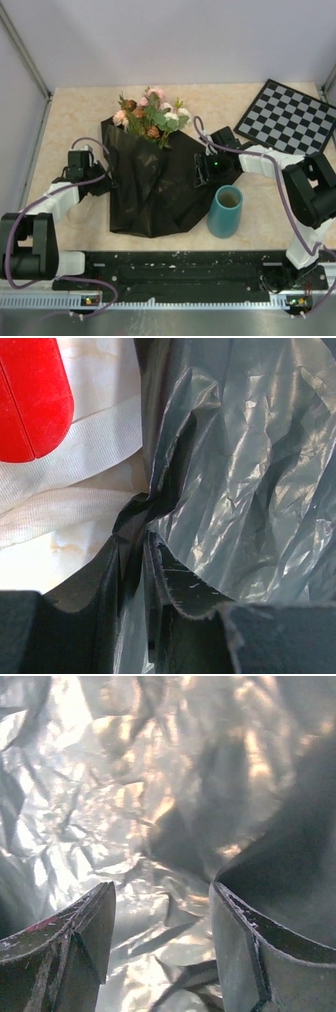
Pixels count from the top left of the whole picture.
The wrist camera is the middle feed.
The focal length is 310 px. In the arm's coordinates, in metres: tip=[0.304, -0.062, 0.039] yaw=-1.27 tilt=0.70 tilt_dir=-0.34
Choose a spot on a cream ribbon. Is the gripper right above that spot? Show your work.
Cream ribbon: at (40, 481)
Where the gripper would land: (117, 525)
Gap right in the picture ≈ -0.036 m
Gap up in the picture ≈ 0.028 m
Picture right, in the arm's axes = (cos(yaw), sin(yaw)) = (cos(-1.27), sin(-1.27)) = (0.296, -0.955)
Picture up, in the arm's axes = (-sin(yaw), cos(yaw)) = (0.955, 0.296)
Move = gap right · picture right + gap up · picture up = -0.036 · (0.296, -0.955) + 0.028 · (0.955, 0.296) = (0.016, 0.043) m
Goal = tip + move = (0.304, -0.062) + (0.016, 0.043) = (0.320, -0.019) m
Length of the move = √(0.016² + 0.043²) = 0.046 m
Lined up (within 0.02 m)? 0.046 ≥ 0.02, so no
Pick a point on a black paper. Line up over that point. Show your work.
Black paper: at (257, 457)
Where the gripper would land: (117, 525)
Gap right in the picture ≈ 0.099 m
Gap up in the picture ≈ 0.028 m
Picture right, in the arm's axes = (cos(yaw), sin(yaw)) = (cos(-1.27), sin(-1.27)) = (0.296, -0.955)
Picture up, in the arm's axes = (-sin(yaw), cos(yaw)) = (0.955, 0.296)
Move = gap right · picture right + gap up · picture up = 0.099 · (0.296, -0.955) + 0.028 · (0.955, 0.296) = (0.056, -0.086) m
Goal = tip + move = (0.304, -0.062) + (0.056, -0.086) = (0.360, -0.148) m
Length of the move = √(0.056² + (-0.086)²) = 0.103 m
Lined up before moving (within 0.02 m)? 0.103 ≥ 0.02, so no
